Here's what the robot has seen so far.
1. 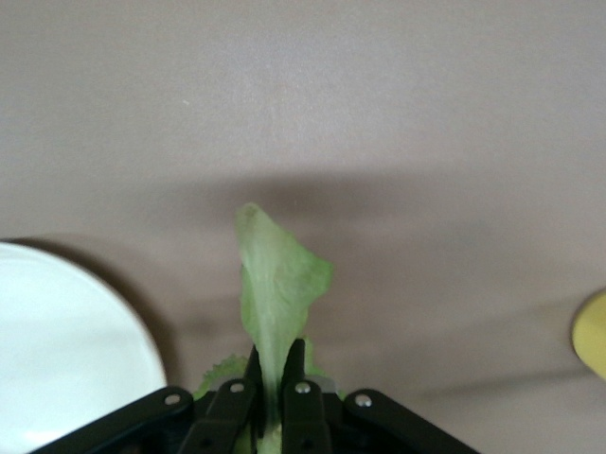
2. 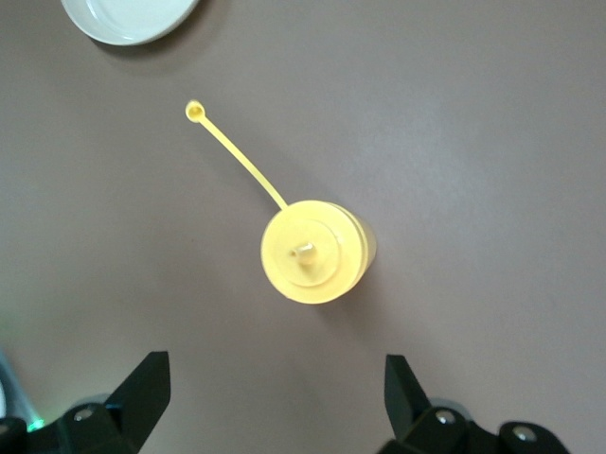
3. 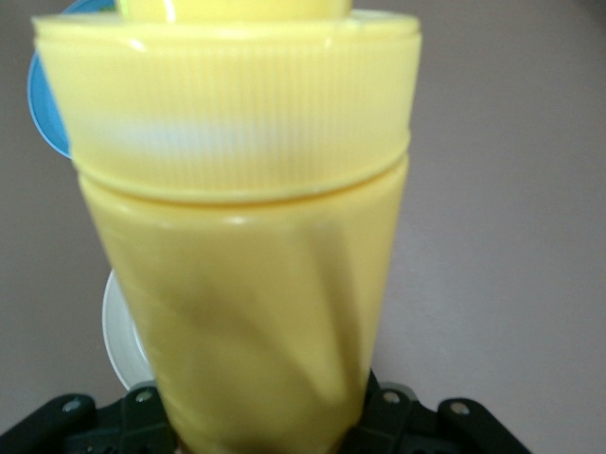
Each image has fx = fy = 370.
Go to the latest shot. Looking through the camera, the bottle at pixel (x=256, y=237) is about 0.07 m away.
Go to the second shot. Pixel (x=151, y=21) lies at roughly 0.42 m from the camera.
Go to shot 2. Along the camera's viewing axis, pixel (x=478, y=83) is 0.34 m out.
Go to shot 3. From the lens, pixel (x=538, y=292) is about 0.31 m away.
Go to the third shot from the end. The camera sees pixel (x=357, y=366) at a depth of 0.25 m.
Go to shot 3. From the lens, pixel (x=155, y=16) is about 0.06 m away.
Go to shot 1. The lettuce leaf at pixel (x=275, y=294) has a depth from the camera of 0.13 m.
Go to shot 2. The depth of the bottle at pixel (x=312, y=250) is 0.20 m.
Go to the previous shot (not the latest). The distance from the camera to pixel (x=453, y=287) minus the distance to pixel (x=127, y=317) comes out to -0.08 m.
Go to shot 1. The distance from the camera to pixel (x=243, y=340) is 0.25 m.
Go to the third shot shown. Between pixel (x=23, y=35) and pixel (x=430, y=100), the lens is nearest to pixel (x=430, y=100).
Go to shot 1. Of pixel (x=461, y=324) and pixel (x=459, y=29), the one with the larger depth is pixel (x=461, y=324).
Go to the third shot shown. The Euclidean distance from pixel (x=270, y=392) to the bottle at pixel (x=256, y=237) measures 0.04 m.
